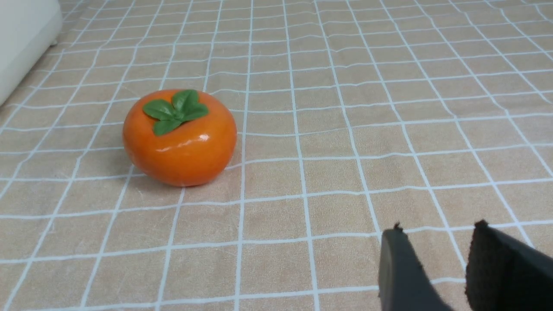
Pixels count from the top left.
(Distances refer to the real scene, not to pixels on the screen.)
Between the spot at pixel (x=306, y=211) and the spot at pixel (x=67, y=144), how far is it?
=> 242 millimetres
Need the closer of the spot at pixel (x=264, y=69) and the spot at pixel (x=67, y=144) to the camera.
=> the spot at pixel (x=67, y=144)
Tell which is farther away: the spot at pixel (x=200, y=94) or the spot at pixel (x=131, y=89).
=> the spot at pixel (x=131, y=89)
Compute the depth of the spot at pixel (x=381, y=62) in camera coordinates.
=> 451 millimetres
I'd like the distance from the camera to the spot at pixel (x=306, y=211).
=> 291 millimetres
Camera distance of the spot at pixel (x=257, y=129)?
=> 369 millimetres
